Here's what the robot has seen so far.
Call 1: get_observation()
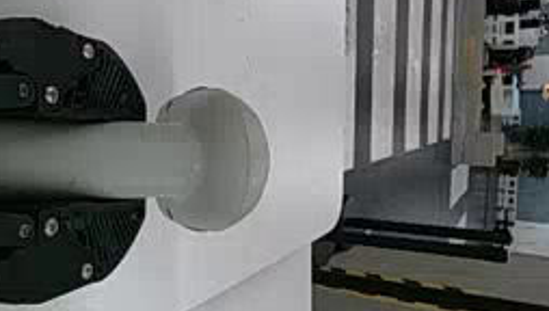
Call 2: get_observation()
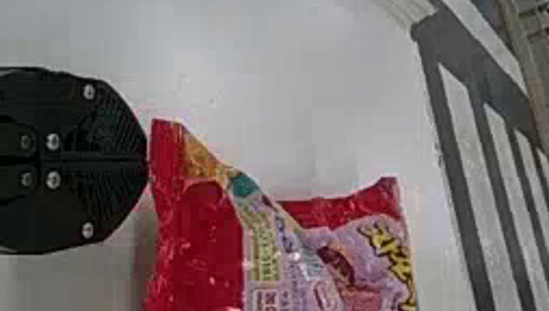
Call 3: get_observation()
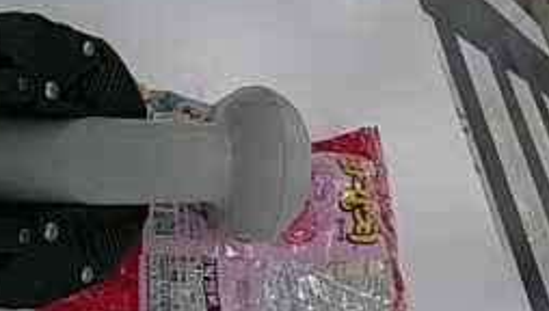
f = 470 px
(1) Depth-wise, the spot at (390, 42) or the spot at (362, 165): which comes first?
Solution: the spot at (362, 165)
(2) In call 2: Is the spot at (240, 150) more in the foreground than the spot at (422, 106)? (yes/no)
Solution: yes
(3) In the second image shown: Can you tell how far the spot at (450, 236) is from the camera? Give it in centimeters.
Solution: 54 cm
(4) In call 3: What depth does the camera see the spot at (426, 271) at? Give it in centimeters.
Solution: 44 cm
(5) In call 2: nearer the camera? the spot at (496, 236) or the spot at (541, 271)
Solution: the spot at (496, 236)
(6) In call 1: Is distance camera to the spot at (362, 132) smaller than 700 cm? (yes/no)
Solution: yes
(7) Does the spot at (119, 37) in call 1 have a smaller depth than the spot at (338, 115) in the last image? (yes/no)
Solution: yes
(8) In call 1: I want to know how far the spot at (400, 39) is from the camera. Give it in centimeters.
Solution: 362 cm
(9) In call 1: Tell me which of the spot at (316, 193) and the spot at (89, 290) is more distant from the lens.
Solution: the spot at (316, 193)
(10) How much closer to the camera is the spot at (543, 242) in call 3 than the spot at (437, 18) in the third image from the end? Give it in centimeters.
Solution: 193 cm
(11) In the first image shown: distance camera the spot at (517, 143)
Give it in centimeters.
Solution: 1358 cm
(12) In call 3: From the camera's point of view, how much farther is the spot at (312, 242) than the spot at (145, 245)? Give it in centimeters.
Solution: 6 cm
